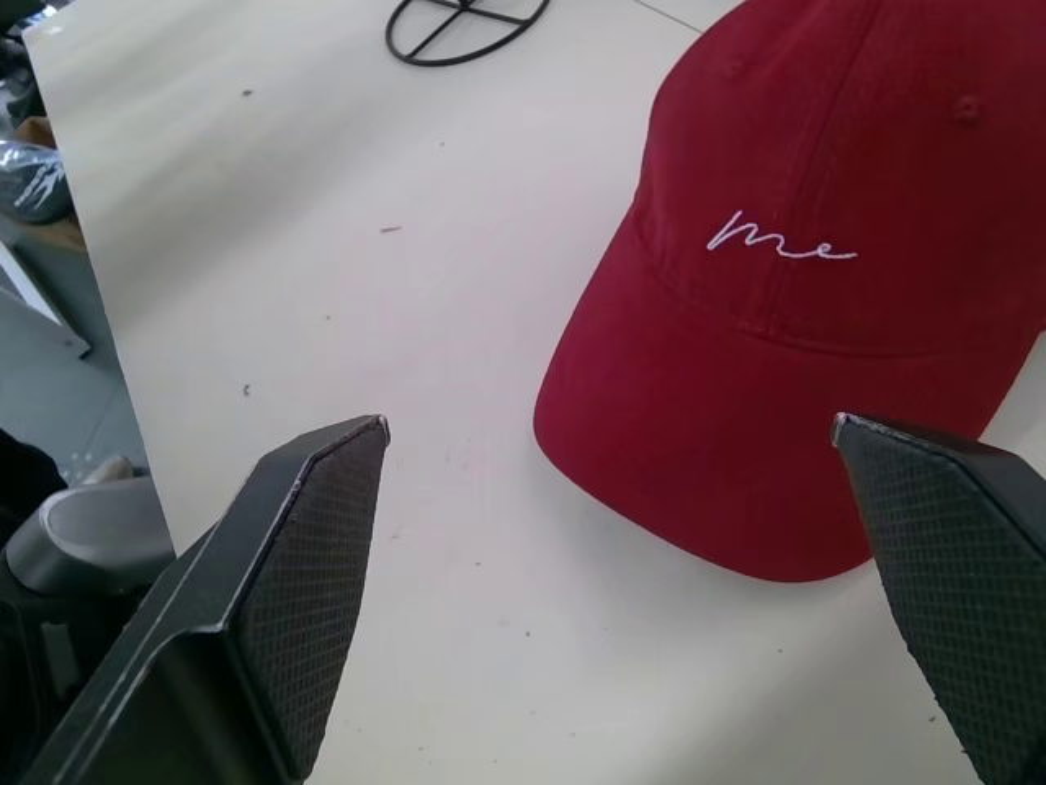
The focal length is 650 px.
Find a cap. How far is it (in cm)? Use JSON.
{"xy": [816, 309], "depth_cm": 18.4}
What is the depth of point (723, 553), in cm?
20.3
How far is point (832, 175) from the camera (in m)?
0.170
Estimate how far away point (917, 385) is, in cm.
19.0
